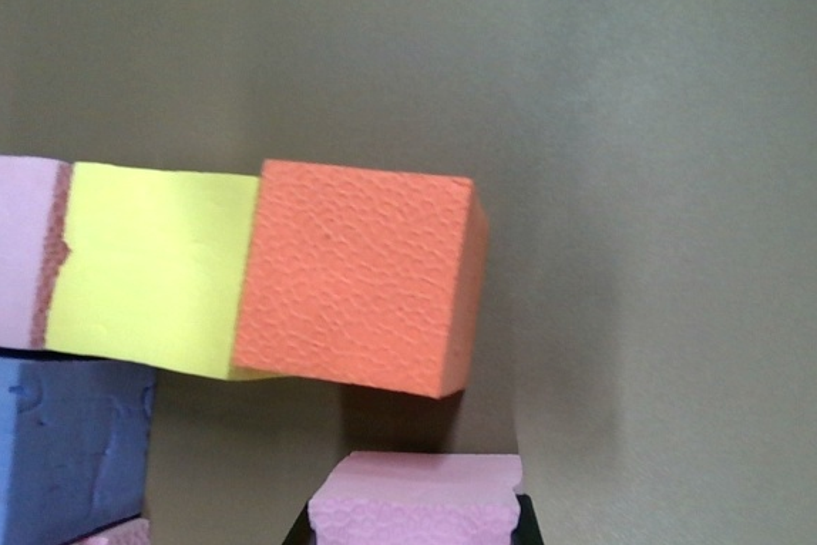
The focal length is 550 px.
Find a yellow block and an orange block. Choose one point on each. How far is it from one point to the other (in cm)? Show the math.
Yellow block: at (147, 292), depth ≈ 16.0 cm
Orange block: at (365, 266), depth ≈ 15.0 cm
Gap across the image ≈ 6.6 cm
Depth gap = 16.0 − 15.0 = 1.0 cm
Total distance = √(gap across the image² + depth gap²) = √(6.6² + 1.0²) = 6.7 cm
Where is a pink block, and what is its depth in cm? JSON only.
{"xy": [413, 530], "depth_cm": 13.6}
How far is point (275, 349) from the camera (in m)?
0.151
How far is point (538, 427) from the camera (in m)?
0.198
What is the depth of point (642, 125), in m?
0.200
